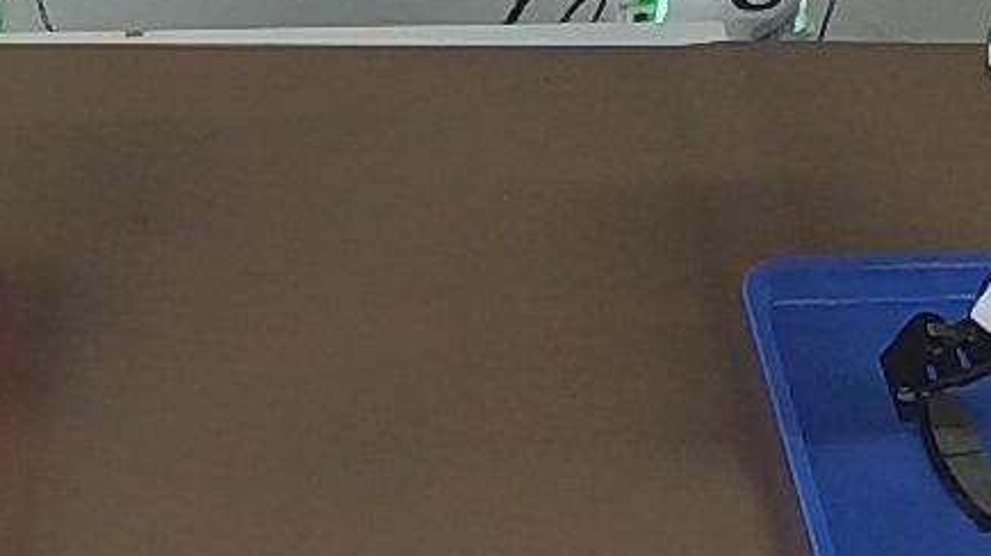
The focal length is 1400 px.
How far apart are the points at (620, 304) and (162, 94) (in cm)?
42.9
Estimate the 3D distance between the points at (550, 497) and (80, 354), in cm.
36.2
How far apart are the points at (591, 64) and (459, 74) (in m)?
0.120
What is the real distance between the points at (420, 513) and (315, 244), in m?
0.248
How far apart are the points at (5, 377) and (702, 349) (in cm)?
52.6
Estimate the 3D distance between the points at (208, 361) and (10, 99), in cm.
32.5
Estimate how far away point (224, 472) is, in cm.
99.3
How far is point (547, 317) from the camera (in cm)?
107.8
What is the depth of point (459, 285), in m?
1.094
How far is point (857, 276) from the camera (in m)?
1.080
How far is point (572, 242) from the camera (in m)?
1.123
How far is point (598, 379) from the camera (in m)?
1.047
